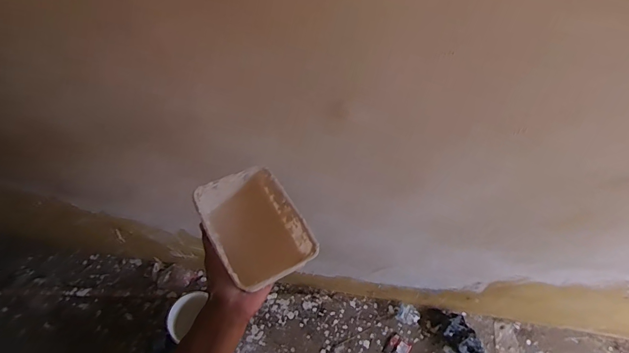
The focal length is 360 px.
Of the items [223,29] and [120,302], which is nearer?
[223,29]

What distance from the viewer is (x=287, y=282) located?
1468 mm

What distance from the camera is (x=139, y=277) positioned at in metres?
1.438

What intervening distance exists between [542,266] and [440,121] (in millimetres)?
656

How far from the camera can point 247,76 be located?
557 mm

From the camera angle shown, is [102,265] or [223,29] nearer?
[223,29]

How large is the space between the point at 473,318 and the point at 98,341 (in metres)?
1.458

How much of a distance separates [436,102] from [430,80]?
40mm

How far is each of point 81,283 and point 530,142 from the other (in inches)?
62.07

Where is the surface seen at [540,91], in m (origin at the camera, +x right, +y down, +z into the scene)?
(0.307, -0.115, 0.494)

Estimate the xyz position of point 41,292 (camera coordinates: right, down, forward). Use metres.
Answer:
(-1.038, 0.441, 1.381)

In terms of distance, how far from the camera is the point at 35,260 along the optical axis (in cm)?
141.7

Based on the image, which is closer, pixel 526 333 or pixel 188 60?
pixel 188 60

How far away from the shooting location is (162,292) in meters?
1.409

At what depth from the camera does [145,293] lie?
55.32 inches

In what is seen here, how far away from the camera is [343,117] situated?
591 millimetres

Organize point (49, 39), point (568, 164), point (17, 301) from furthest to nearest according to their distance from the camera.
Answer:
point (17, 301), point (568, 164), point (49, 39)

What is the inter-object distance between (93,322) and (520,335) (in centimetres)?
164.5

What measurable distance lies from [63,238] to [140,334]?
0.465 meters

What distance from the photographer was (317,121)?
60.2 centimetres

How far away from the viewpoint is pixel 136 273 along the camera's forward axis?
1.448 metres

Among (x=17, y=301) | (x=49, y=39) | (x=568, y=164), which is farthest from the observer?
(x=17, y=301)

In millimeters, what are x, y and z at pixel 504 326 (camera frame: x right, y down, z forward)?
(776, 615, 1482)
